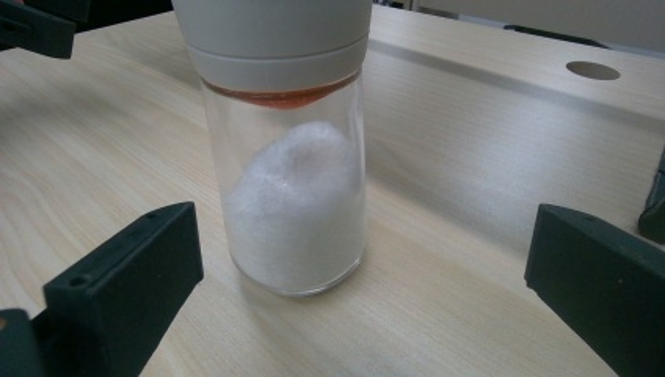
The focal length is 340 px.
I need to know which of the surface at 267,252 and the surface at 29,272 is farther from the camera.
Comparing how far the surface at 267,252 and the surface at 29,272 are from the camera, the farther is the surface at 29,272.
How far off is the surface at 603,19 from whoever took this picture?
As far as I can tell, the surface at 603,19 is 46.3 in from the camera.
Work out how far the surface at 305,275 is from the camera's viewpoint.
The picture puts the surface at 305,275 at a depth of 5.1 in.
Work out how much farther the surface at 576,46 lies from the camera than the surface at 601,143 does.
Subtracting the depth of the surface at 601,143 from that of the surface at 576,46 gives 5.4 in.
